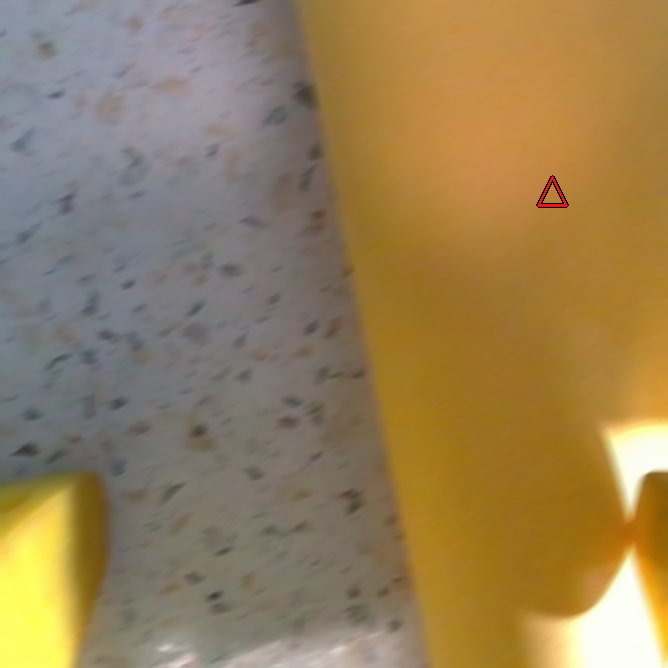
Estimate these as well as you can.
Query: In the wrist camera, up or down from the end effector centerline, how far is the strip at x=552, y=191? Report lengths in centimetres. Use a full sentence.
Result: In the eye-in-hand camera, the up/down gap between the gripper's aim and the strip at x=552, y=191 is 3.6 centimetres up.
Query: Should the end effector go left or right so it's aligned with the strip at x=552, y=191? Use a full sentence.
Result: Horizontally, the strip at x=552, y=191 is offset from the gripper to the right.
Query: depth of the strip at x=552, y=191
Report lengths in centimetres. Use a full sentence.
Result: The estimated depth of the strip at x=552, y=191 from the camera is 10.2 centimetres.
